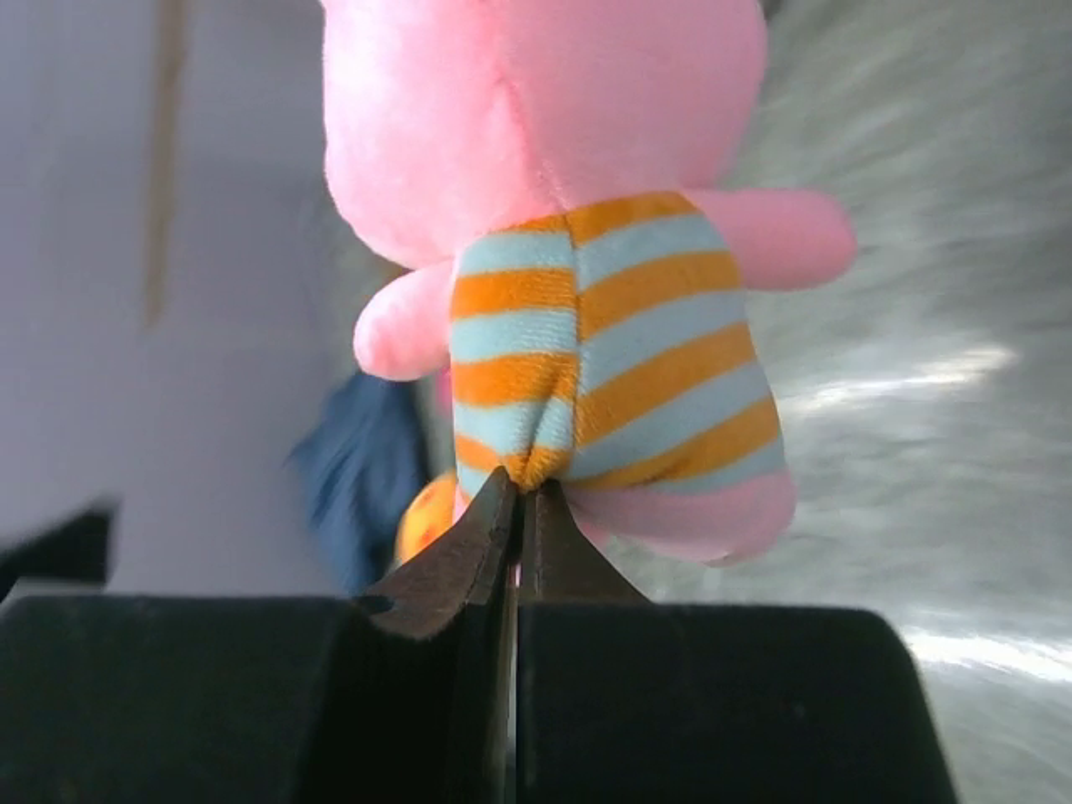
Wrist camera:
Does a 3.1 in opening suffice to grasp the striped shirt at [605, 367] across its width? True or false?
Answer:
True.
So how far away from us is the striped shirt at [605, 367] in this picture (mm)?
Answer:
123 mm.
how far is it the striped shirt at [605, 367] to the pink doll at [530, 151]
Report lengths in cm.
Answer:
4.5 cm.
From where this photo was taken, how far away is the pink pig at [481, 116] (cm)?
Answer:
13.1 cm.
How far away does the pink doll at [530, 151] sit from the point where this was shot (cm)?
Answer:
12.9 cm.
